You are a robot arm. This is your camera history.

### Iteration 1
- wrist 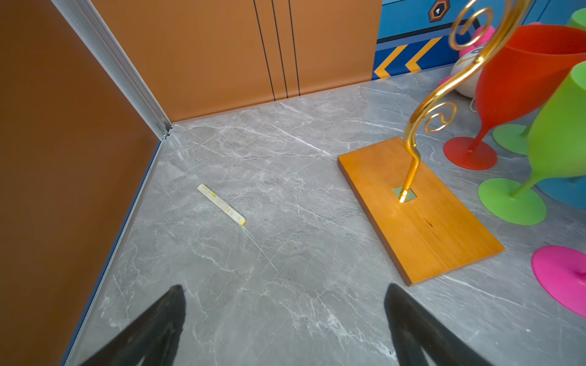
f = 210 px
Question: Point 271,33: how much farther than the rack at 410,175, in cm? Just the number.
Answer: 20.2

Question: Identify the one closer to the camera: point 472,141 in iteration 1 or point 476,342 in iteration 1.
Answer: point 476,342 in iteration 1


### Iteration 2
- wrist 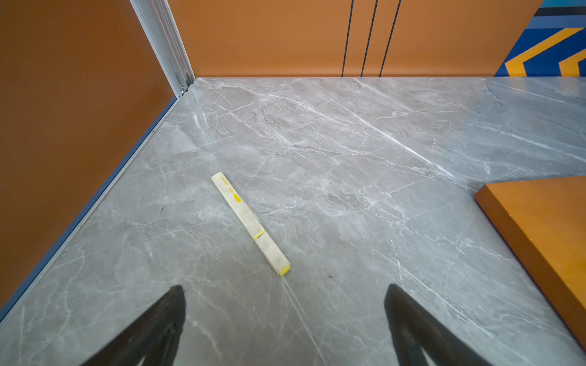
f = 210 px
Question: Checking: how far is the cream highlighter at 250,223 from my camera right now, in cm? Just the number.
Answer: 19.8

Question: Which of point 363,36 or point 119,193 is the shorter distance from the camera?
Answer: point 119,193

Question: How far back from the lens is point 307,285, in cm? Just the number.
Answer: 16.9

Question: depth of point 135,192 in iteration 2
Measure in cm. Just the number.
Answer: 24.1

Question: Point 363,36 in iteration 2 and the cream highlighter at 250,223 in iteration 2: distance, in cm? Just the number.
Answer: 36.8

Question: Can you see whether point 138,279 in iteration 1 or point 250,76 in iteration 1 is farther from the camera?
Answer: point 250,76 in iteration 1

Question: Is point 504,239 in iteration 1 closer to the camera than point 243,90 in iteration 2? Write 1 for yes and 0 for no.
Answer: 1

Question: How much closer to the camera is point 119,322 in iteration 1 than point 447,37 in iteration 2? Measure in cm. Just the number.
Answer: 6.3

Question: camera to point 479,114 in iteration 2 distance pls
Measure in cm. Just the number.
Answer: 28.8

